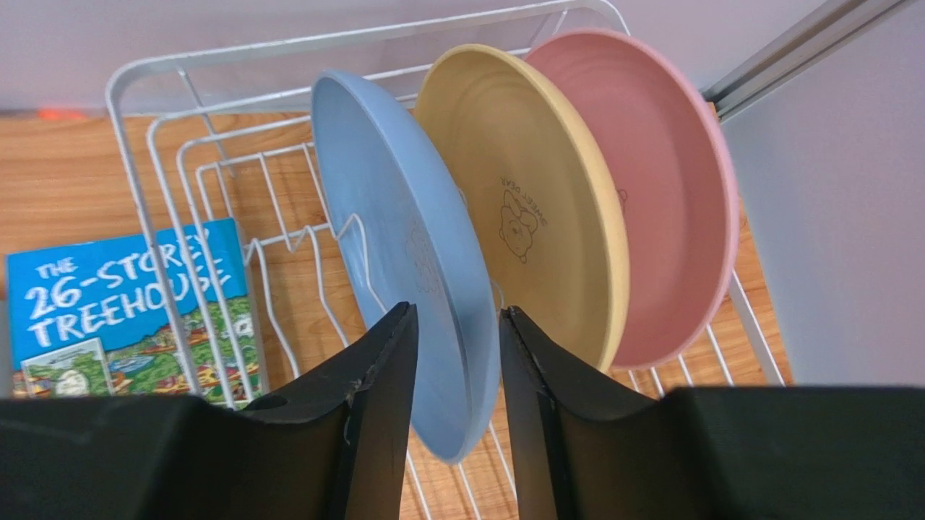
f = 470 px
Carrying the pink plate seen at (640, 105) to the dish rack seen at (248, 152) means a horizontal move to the left in the frame.
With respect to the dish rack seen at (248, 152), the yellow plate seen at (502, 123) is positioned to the right in the frame.
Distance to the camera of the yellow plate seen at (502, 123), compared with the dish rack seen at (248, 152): closer.
